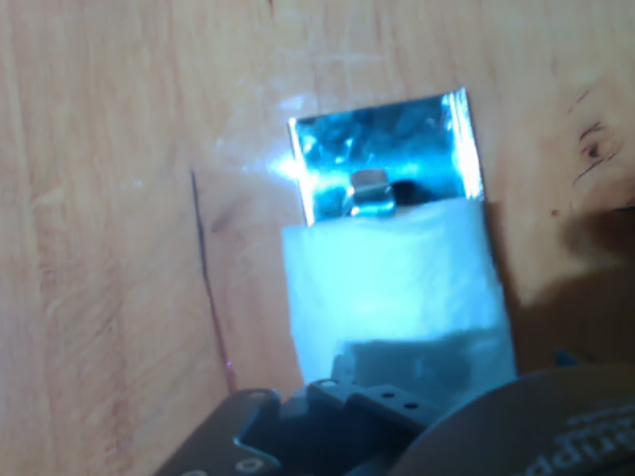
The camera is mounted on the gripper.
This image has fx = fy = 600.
depth to point [560, 311] = 13.0 inches
measured depth of point [574, 103] = 12.7 inches
camera range to point [183, 386] = 14.7 inches
point [156, 81] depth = 14.3 inches
